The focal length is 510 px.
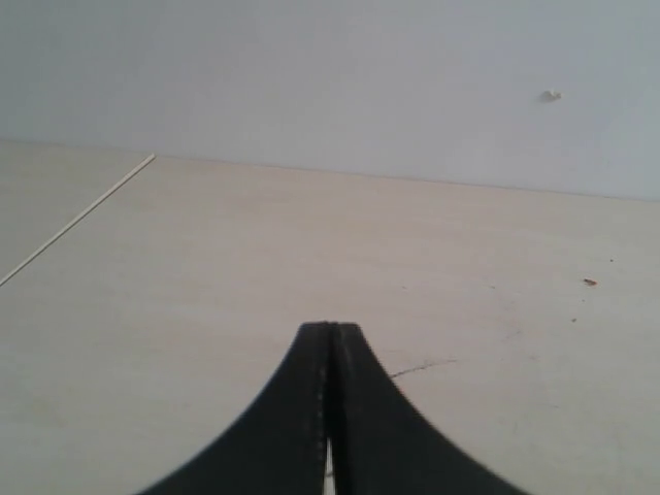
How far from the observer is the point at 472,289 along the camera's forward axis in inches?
18.46

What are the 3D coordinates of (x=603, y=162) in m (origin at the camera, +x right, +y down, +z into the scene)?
(0.339, -0.076, 0.630)

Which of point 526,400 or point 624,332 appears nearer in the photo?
point 526,400

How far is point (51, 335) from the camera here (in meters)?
0.404

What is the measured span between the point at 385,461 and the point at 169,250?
1.570 feet

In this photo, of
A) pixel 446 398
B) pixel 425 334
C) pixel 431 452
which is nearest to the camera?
pixel 431 452

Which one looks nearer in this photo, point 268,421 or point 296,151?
point 268,421

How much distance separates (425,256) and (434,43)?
25.2cm

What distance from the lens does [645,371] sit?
15.23 inches

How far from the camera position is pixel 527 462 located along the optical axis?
31.7 centimetres

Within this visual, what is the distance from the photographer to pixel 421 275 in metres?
0.485

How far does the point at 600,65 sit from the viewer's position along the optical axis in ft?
1.882

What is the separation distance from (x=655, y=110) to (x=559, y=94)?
0.109m

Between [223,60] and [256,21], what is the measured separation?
0.218 feet

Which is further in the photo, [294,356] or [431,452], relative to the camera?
[294,356]

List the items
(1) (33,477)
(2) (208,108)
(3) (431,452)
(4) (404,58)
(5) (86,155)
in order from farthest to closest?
(5) (86,155), (2) (208,108), (4) (404,58), (1) (33,477), (3) (431,452)

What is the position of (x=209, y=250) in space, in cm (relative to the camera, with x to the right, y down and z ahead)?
(-12.0, 2.6, 51.6)

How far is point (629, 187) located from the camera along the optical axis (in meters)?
0.641

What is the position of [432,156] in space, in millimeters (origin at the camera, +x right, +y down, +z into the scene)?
(136, -88, 662)

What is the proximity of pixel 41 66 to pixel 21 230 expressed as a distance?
0.871 ft

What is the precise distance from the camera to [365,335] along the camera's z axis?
41.1 cm

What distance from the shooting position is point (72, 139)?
740 millimetres

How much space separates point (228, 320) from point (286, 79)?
0.339m
